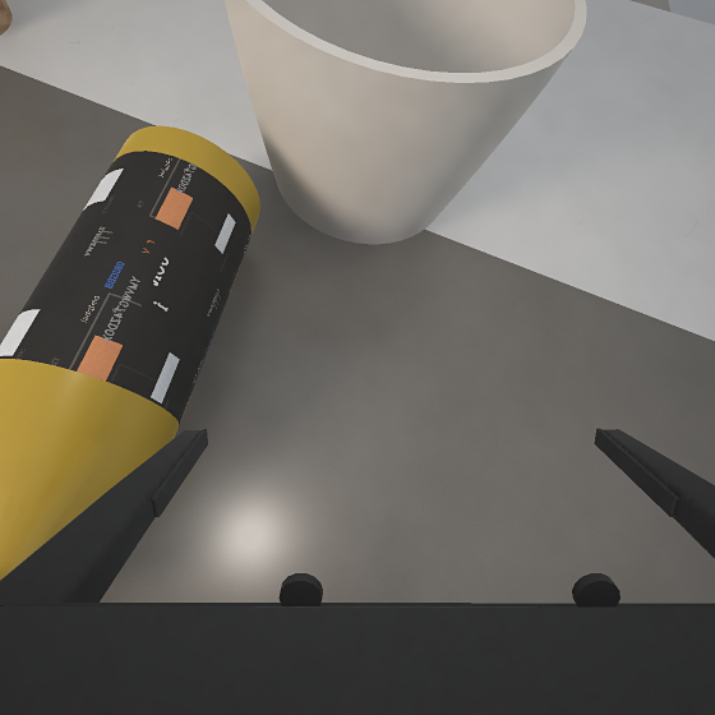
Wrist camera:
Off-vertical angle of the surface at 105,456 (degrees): 38 deg
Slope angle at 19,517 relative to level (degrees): 31 deg
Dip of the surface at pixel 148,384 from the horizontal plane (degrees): 50 deg
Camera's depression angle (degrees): 63 deg
